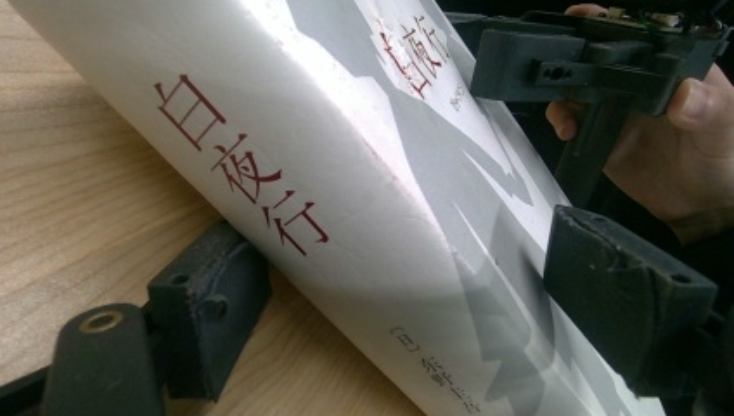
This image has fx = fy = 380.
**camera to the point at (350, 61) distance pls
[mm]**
The point at (350, 61) sits about 69 millimetres away.

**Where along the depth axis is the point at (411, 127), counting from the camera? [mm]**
77 millimetres or so.

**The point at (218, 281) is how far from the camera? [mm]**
The camera is 63 millimetres from the point at (218, 281).

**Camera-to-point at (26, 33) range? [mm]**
Around 94 millimetres.

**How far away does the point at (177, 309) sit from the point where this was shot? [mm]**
Approximately 57 millimetres.

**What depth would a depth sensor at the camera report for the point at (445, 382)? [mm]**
Depth: 82 millimetres.

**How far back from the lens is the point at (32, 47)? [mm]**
I'd estimate 93 millimetres.

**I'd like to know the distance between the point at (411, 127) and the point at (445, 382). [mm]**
I'd say 55 millimetres.

